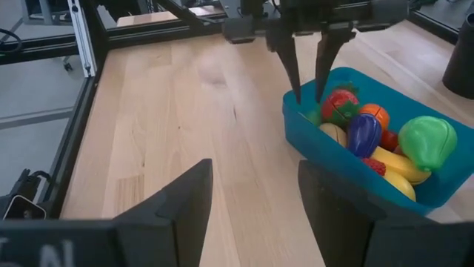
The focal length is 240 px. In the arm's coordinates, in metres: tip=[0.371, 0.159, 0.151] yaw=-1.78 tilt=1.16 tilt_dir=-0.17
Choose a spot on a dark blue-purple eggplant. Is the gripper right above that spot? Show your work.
Dark blue-purple eggplant: at (364, 136)
Spot straight below the gripper: below the image
Error right in the image ≈ 0.121 m
Error up in the image ≈ 0.122 m
Image right, in the arm's axes = (cos(yaw), sin(yaw)) = (cos(-1.78), sin(-1.78)) = (-0.208, -0.978)
Image up, in the arm's axes = (-sin(yaw), cos(yaw)) = (0.978, -0.208)
Move = error right · image right + error up · image up = 0.121 · (-0.208, -0.978) + 0.122 · (0.978, -0.208) = (0.094, -0.144) m
New position = tip + move = (0.371, 0.159) + (0.094, -0.144) = (0.465, 0.015) m
Length of the move = √(0.094² + (-0.144)²) = 0.172 m
Lined up (within 0.02 m)? 0.172 ≥ 0.02, so no
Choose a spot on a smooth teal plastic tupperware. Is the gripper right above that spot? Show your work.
Smooth teal plastic tupperware: at (315, 144)
Spot straight below the gripper: below the image
Error right in the image ≈ 0.071 m
Error up in the image ≈ 0.129 m
Image right, in the arm's axes = (cos(yaw), sin(yaw)) = (cos(-1.78), sin(-1.78)) = (-0.208, -0.978)
Image up, in the arm's axes = (-sin(yaw), cos(yaw)) = (0.978, -0.208)
Move = error right · image right + error up · image up = 0.071 · (-0.208, -0.978) + 0.129 · (0.978, -0.208) = (0.111, -0.096) m
New position = tip + move = (0.371, 0.159) + (0.111, -0.096) = (0.482, 0.063) m
Length of the move = √(0.111² + (-0.096)²) = 0.147 m
Lined up (within 0.02 m)? 0.147 ≥ 0.02, so no
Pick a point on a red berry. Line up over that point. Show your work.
Red berry: at (378, 166)
Spot straight below the gripper: below the image
Error right in the image ≈ 0.123 m
Error up in the image ≈ 0.086 m
Image right, in the arm's axes = (cos(yaw), sin(yaw)) = (cos(-1.78), sin(-1.78)) = (-0.208, -0.978)
Image up, in the arm's axes = (-sin(yaw), cos(yaw)) = (0.978, -0.208)
Move = error right · image right + error up · image up = 0.123 · (-0.208, -0.978) + 0.086 · (0.978, -0.208) = (0.059, -0.138) m
New position = tip + move = (0.371, 0.159) + (0.059, -0.138) = (0.430, 0.021) m
Length of the move = √(0.059² + (-0.138)²) = 0.150 m
Lined up to begin with (within 0.02 m)? 0.150 ≥ 0.02, so no
